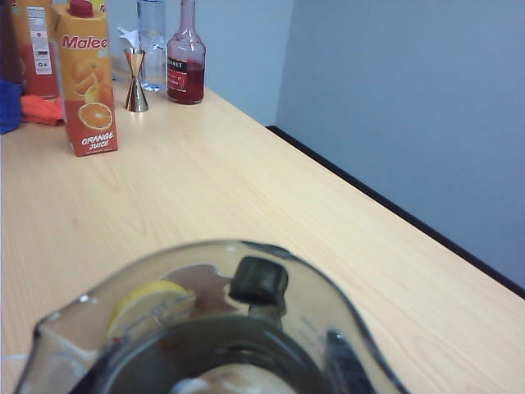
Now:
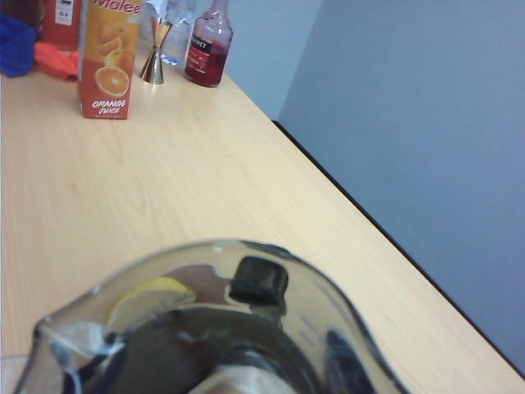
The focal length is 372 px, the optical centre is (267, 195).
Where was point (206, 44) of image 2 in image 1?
[182, 64]
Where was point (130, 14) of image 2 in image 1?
[98, 49]
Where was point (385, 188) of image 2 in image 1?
[394, 168]
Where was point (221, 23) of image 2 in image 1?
[192, 40]
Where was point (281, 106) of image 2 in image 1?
[276, 111]
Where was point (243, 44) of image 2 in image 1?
[225, 59]
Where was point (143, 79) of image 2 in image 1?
[129, 109]
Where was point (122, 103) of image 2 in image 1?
[110, 135]
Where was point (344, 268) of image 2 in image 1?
[352, 249]
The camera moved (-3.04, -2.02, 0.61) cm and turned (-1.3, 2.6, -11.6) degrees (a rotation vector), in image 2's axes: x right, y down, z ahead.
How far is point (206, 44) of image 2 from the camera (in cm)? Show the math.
Same point in image 1: (182, 64)
Lens distortion: small
Corrected for the turn = (182, 64) rotated by (1.3, -2.6, 11.6) degrees = (193, 37)
Shift in x = 193 - 206 = -13 px
Pixels from centre = 193 - 267 = -74 px
Depth = (focal length * move right - pixels from centre * move ahead) / shift = (372 * (-3.04) - (-74) * 0.61) / (-13) = (-1130.88 - (-45.14)) / (-13) = -1085.74 / (-13) = 83.5 cm
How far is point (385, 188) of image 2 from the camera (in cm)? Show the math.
Same point in image 1: (394, 168)
Lens distortion: small
Corrected for the turn = (394, 168) rotated by (1.3, -2.6, 11.6) degrees = (379, 184)
Shift in x = 379 - 385 = -6 px, too small to triangulate
Depth by eye ≈ 184.8 cm
